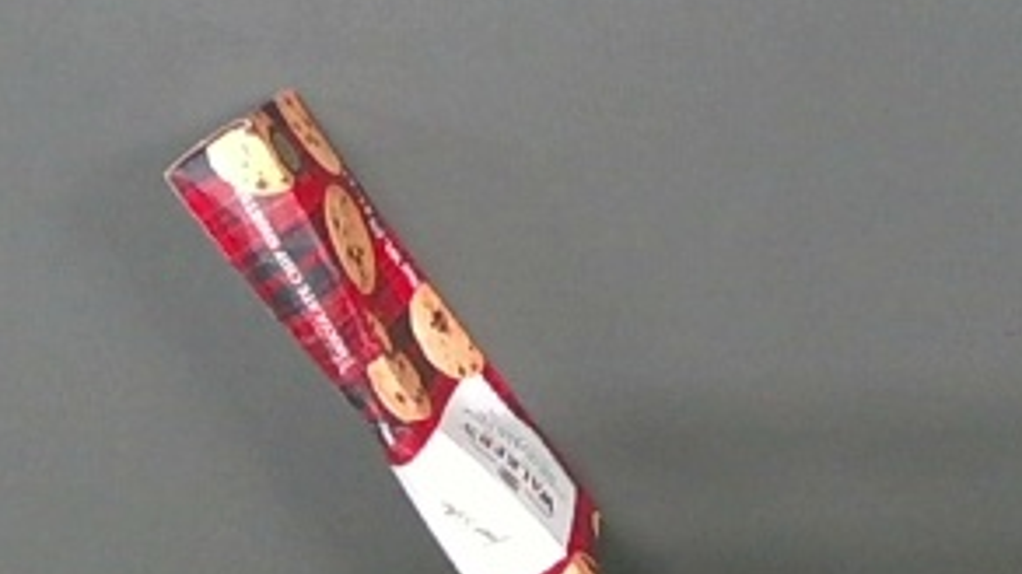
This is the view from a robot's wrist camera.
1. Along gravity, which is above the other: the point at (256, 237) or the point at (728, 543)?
point at (256, 237)
